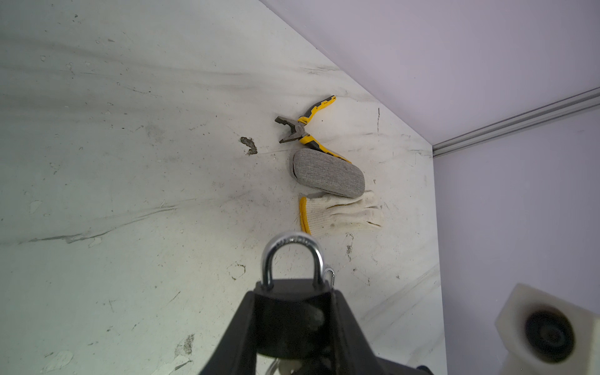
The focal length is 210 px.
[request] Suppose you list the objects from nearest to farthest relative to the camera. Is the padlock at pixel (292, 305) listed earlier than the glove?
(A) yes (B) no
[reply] (A)
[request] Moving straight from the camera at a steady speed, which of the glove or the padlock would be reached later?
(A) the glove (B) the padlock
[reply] (A)
